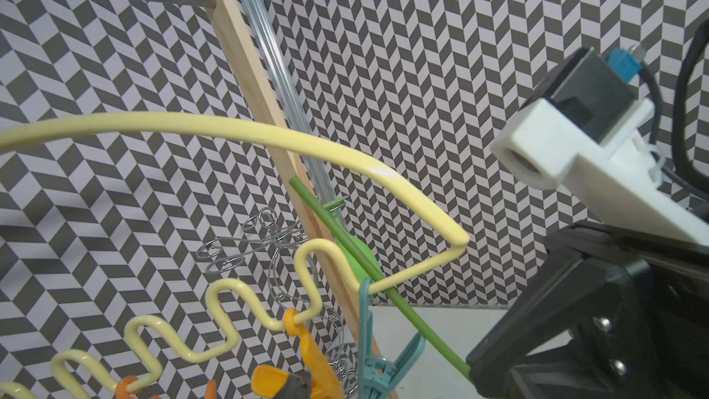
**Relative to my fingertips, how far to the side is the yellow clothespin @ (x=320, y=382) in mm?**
39mm left

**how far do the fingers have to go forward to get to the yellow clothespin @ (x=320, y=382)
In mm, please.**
37mm

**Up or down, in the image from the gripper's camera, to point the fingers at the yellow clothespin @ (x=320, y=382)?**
down

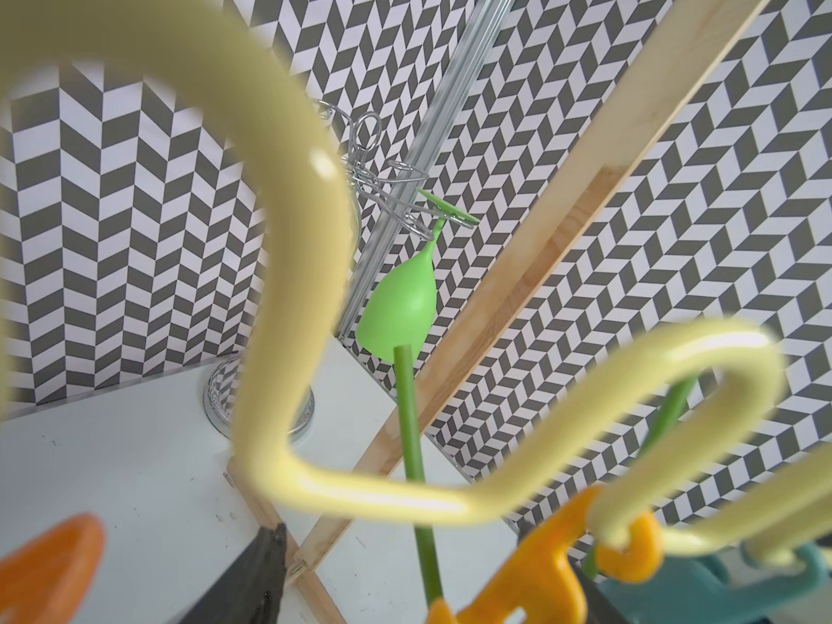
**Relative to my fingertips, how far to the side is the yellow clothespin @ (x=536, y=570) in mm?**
32mm right

